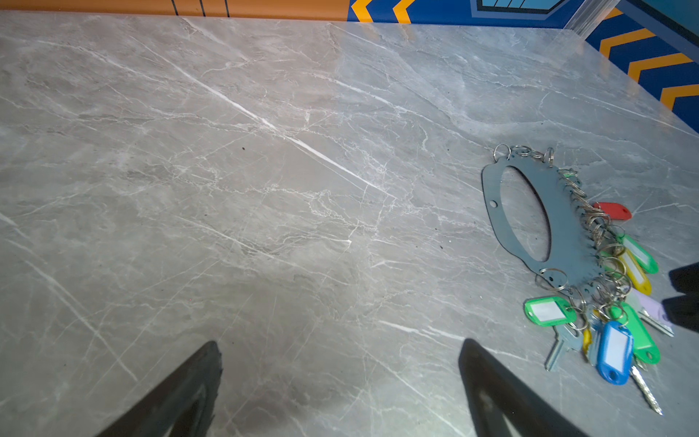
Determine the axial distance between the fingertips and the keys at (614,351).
71 mm

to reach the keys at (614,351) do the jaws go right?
yes

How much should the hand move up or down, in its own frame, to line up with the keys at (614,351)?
down by 101 mm

